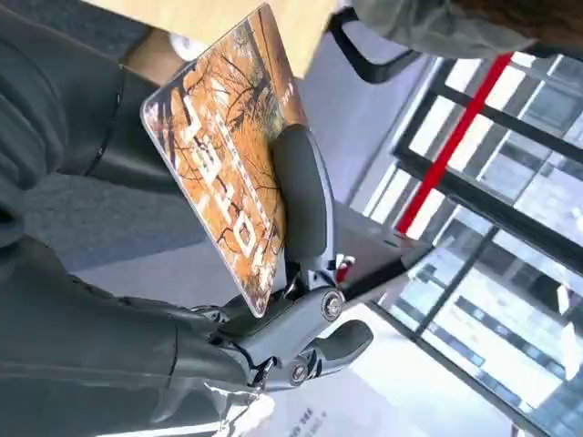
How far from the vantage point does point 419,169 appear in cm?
266.9

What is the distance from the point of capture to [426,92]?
8.631ft

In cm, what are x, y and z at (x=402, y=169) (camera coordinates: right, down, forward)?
(77.7, -34.2, 277.0)

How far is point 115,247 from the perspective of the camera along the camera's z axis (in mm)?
1635

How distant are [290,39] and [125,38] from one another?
80.5 cm

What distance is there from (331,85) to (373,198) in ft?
3.583

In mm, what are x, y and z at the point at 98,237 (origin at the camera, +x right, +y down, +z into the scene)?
(-756, 74, 1542)

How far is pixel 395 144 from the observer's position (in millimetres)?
2750

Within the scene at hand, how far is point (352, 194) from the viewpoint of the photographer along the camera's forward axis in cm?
295.9

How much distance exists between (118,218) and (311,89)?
3.457 ft

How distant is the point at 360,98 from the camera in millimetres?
2257

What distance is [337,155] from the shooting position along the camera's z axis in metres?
2.460

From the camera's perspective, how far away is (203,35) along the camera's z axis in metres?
0.462
